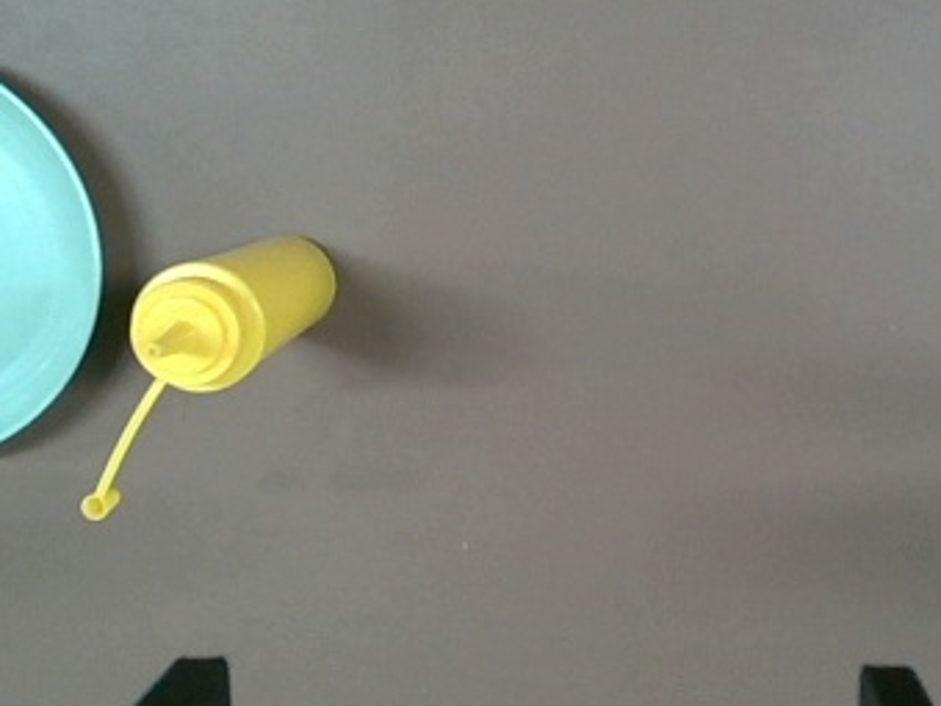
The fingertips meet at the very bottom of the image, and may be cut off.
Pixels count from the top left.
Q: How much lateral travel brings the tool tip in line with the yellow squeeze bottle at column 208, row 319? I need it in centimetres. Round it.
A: 13 cm to the left
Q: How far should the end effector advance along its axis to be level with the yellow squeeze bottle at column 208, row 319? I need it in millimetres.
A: 221 mm
